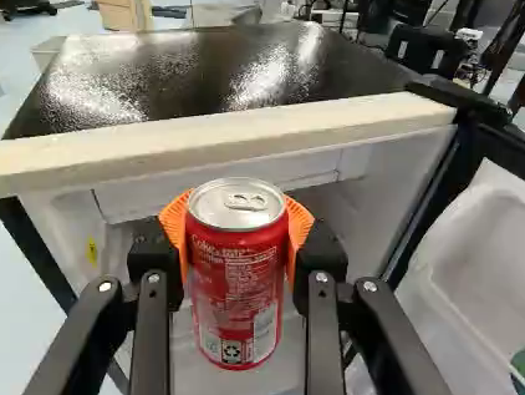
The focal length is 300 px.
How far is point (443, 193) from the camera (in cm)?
35.0
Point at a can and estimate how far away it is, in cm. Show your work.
Pixel: (244, 317)
Edges: (236, 177), (236, 369)
Span in pixels = 369 - 177 = 192 px
Real span ≈ 11.2 cm
Distance from the camera = focal length * real span / span in pixels = 300 * 11.2 / 192 = 17.5 cm
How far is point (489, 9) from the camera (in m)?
2.430
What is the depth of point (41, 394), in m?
0.083
